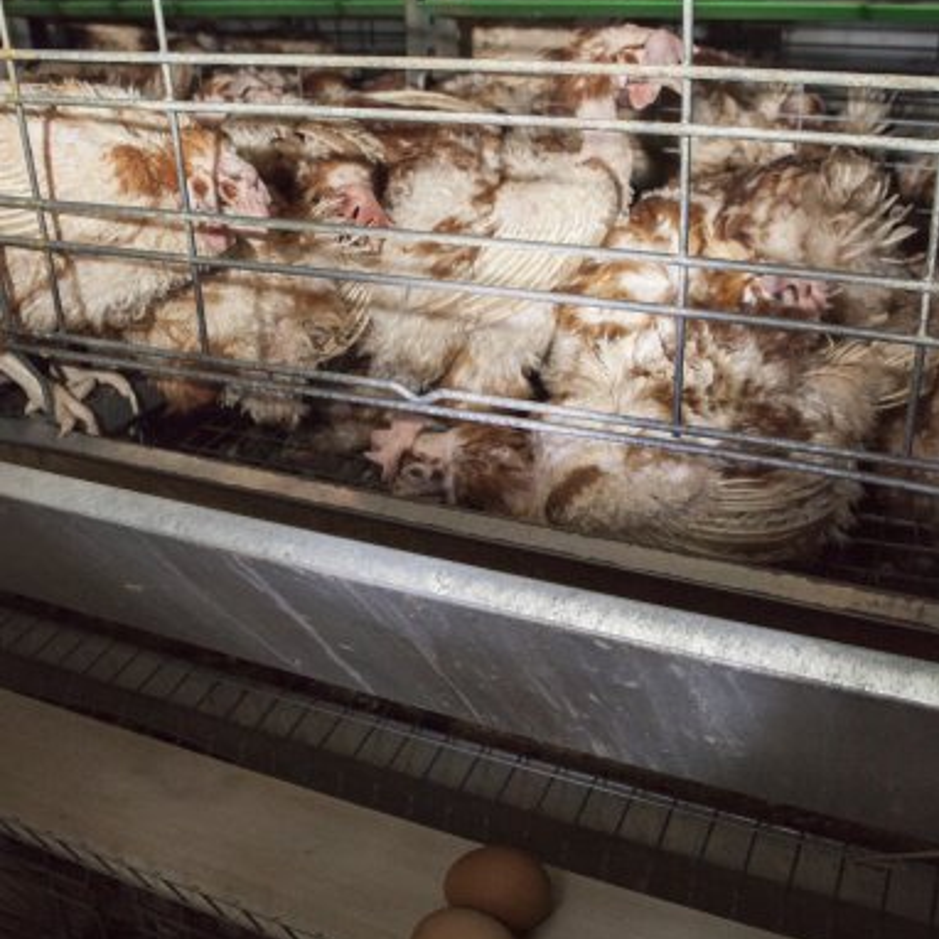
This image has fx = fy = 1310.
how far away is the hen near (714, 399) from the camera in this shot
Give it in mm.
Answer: 811 mm
